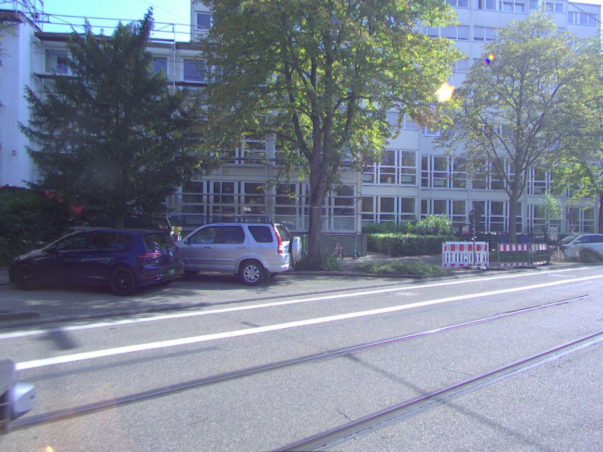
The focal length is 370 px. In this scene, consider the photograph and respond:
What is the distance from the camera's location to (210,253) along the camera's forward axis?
10.2 metres

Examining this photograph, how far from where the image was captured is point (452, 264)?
1544 centimetres

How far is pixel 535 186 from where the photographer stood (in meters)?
38.7

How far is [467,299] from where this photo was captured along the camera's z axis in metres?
7.73

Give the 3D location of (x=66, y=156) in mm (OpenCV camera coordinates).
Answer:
(-7265, -2058, 11530)

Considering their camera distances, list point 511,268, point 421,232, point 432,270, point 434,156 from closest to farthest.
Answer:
point 432,270 → point 511,268 → point 421,232 → point 434,156

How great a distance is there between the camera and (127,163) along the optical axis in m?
12.4

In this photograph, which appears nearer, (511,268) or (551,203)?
(511,268)

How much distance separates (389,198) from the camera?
119 feet

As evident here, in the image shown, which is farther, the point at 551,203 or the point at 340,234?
the point at 551,203

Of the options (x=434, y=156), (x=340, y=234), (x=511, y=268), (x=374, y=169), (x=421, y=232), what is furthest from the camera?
(x=434, y=156)

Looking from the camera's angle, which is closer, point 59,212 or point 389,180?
point 59,212

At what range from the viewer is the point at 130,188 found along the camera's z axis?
42.3ft

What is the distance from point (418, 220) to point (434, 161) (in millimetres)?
12468

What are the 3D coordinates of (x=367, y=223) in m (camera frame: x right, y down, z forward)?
(5.00, -0.19, 28.19)

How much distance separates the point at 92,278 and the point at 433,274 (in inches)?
381

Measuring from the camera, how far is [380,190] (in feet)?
99.9

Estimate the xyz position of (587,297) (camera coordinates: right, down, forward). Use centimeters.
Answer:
(618, 149, 797)

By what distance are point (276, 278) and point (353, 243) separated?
11540 mm

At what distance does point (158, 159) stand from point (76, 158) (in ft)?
8.02

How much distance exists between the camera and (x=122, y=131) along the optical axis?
13.3 meters

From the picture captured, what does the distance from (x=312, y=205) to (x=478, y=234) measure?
18.0 meters

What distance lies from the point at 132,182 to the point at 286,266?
6.31m
